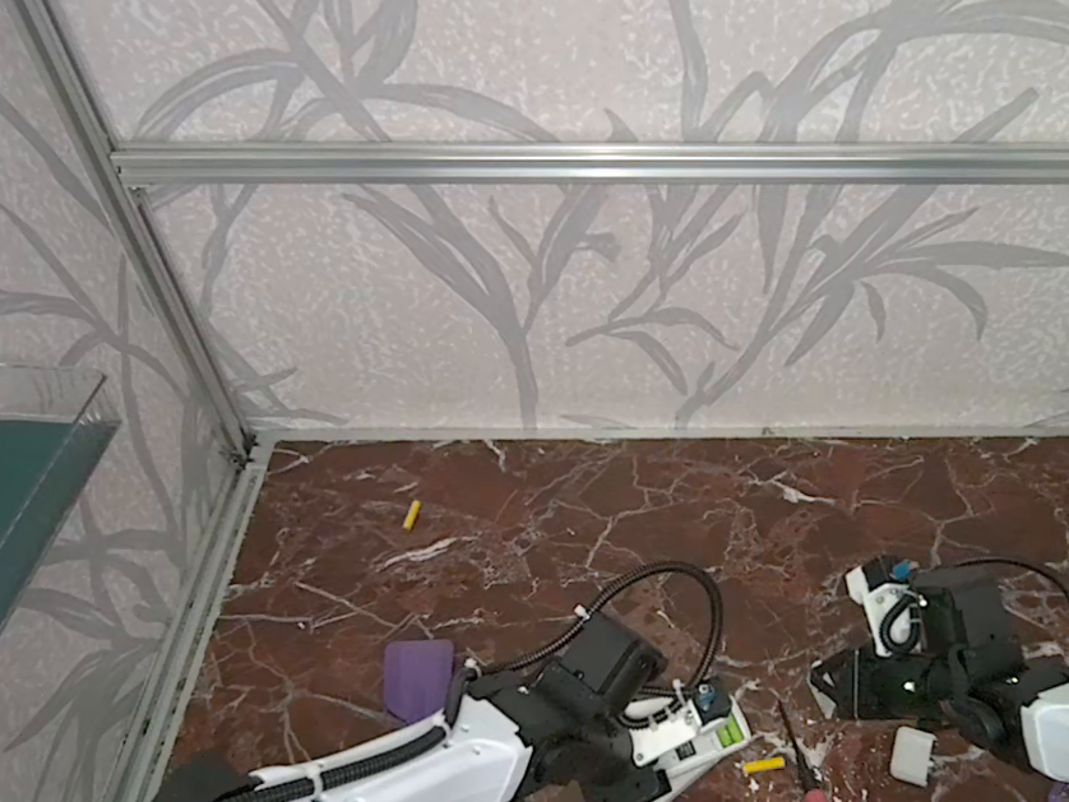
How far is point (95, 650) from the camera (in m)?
0.982
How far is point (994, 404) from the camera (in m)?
1.269
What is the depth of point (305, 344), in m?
1.176
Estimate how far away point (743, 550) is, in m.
1.128
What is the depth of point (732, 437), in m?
1.262
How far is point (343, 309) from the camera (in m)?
1.140
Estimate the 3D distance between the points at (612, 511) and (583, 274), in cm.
28.8
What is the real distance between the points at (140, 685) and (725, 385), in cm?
78.8
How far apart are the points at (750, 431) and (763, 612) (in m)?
0.310
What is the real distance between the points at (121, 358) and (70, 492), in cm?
34.0
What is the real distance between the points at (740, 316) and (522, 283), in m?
0.269
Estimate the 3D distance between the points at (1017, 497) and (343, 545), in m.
0.842
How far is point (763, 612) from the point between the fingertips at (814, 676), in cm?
15.7
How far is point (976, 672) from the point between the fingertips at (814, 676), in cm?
21.7
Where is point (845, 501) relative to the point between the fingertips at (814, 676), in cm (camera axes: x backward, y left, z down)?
-26.0, -8.6, -17.7
